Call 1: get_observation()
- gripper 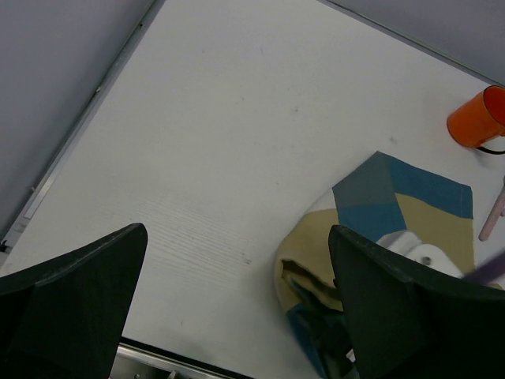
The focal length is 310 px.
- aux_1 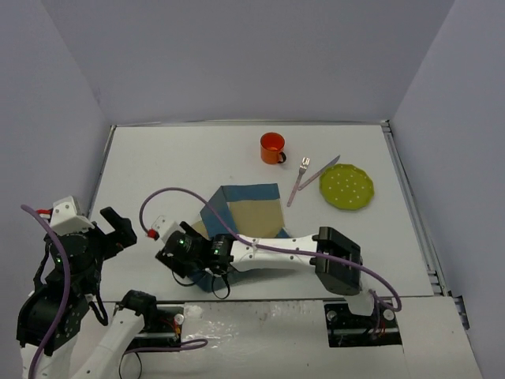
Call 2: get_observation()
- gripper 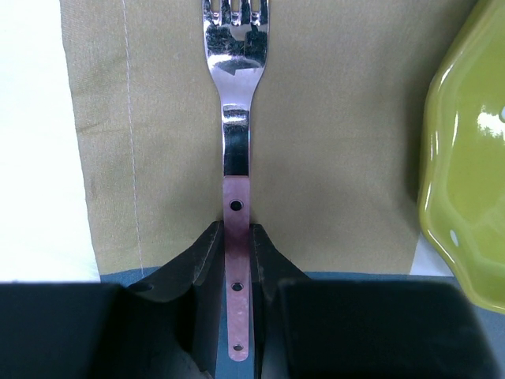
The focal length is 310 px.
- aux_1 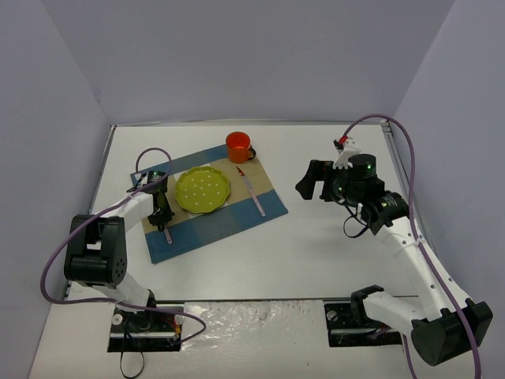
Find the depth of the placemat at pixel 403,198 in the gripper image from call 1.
520 mm
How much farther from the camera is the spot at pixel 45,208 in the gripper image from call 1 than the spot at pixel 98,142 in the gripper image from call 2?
266 mm
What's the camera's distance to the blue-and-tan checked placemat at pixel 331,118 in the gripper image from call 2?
122 mm
